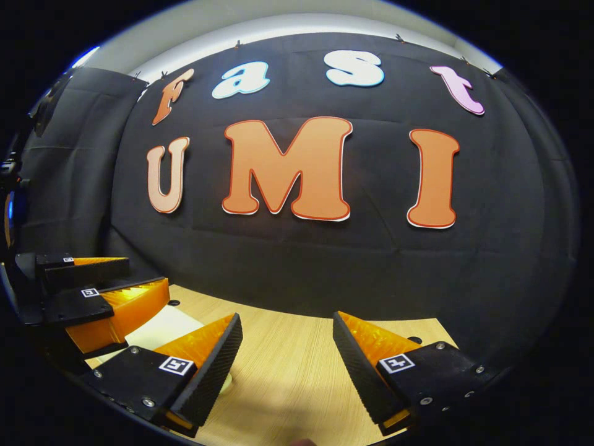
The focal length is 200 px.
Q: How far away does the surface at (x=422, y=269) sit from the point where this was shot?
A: 0.463 meters
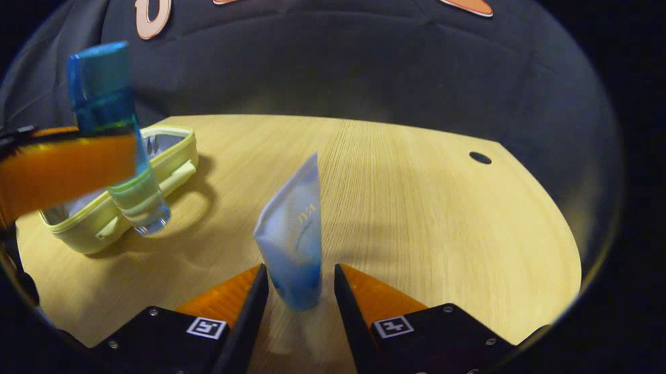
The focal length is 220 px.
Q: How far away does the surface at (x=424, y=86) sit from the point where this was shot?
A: 0.408 meters
